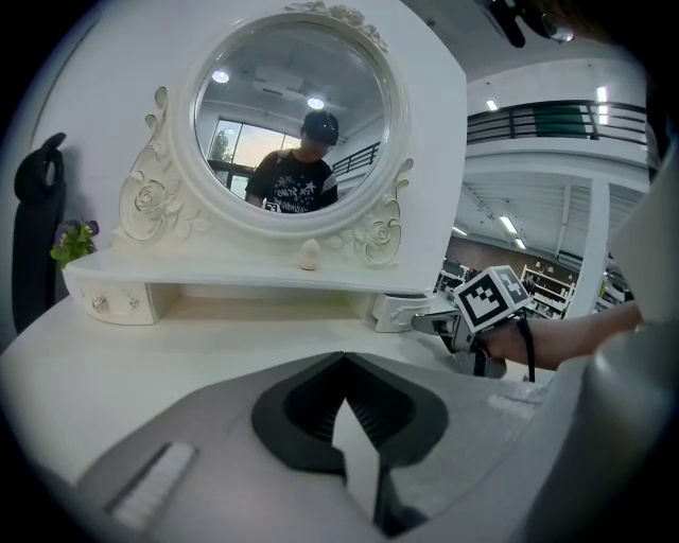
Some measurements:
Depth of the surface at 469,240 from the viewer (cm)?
417 cm
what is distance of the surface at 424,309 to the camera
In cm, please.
34 cm
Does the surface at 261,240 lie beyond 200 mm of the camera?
yes
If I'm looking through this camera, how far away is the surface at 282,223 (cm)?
29 cm
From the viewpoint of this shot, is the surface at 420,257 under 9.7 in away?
no
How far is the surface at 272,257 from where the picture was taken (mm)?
298 mm
